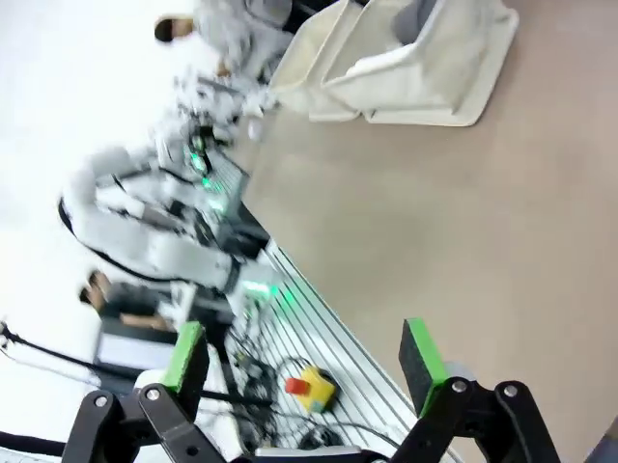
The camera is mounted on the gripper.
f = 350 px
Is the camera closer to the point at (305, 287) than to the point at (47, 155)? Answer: Yes
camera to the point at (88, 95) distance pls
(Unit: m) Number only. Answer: 3.896
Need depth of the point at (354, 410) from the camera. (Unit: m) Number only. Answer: 0.614
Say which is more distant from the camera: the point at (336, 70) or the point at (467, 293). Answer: point at (336, 70)
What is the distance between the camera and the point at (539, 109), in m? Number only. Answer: 0.320
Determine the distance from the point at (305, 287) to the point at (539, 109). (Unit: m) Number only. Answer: 0.717
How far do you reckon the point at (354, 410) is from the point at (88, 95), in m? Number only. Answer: 5.099
